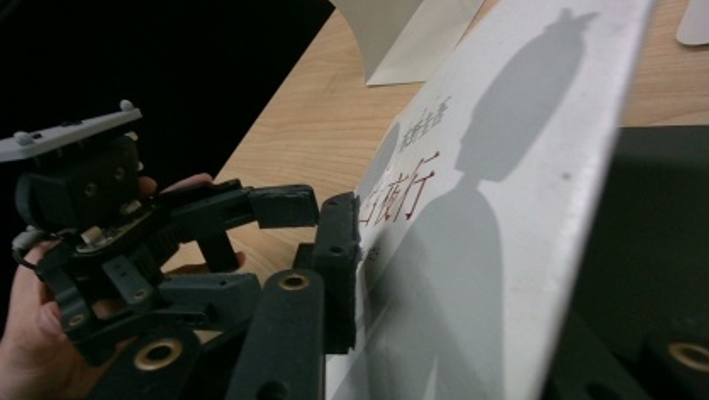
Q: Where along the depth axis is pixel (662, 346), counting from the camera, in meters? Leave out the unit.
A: 0.059
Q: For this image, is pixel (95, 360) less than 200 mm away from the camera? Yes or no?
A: Yes
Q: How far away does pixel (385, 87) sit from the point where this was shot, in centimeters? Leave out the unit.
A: 32.3
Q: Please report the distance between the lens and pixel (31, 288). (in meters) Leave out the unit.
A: 0.179
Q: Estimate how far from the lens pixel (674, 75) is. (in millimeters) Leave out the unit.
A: 157
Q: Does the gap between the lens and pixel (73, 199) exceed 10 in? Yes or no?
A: No
